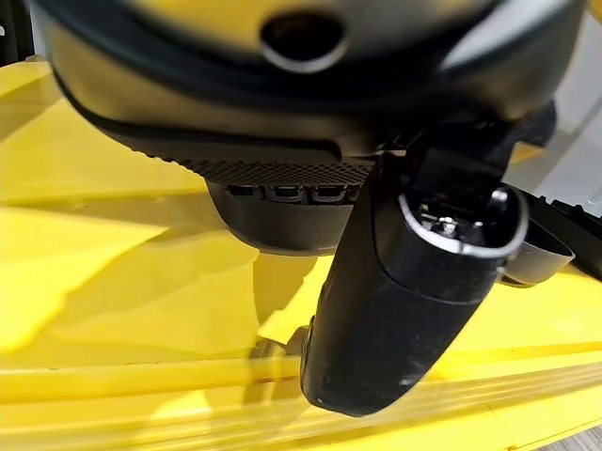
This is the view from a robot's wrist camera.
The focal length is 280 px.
How far off is the surface at x=377, y=318 from the surface at x=123, y=120? -> 7.0 cm.
Does the surface at x=113, y=325 lie beyond 28 cm of the camera? -> No.
Determine the distance from the surface at x=318, y=380 to the surface at x=197, y=425. -> 5.8 cm.
